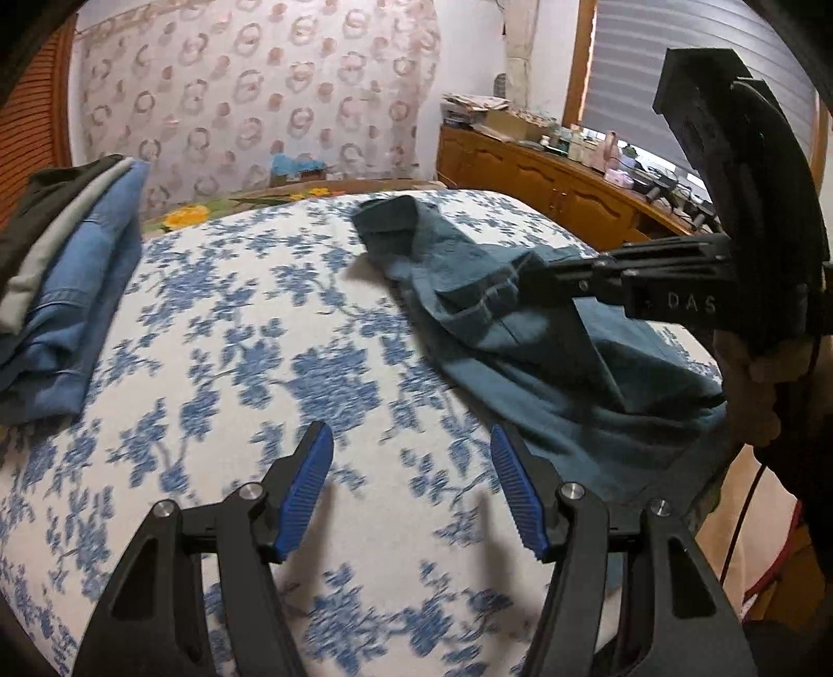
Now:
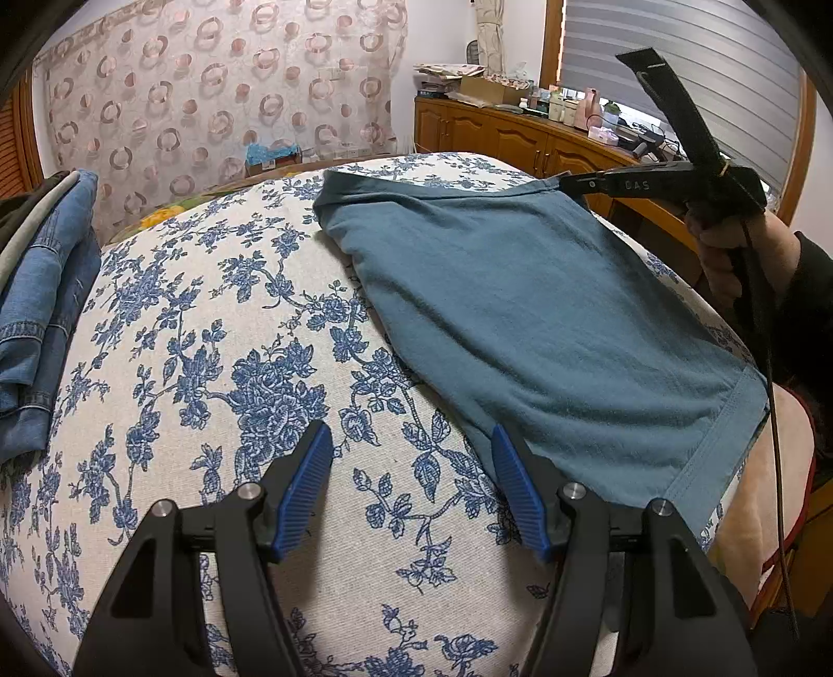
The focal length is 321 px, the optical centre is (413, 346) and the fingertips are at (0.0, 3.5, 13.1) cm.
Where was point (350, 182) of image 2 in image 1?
[395, 213]
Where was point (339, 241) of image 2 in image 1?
[386, 266]
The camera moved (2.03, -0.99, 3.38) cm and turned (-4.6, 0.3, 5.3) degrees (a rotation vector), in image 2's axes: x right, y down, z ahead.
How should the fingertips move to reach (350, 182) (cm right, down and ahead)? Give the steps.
Same point in image 1: (395, 213)
Lens distortion: too large to triangulate
Estimated depth: about 20.6 cm
Right of the camera: about -4.6 cm
Down from the camera: about -11.8 cm
From the fingertips = (right, down, depth) - fingertips = (-4.6, -11.8, 20.6) - (0.0, 3.5, 13.1) = (-4.6, -15.3, 7.5) cm
Between the fingers? no
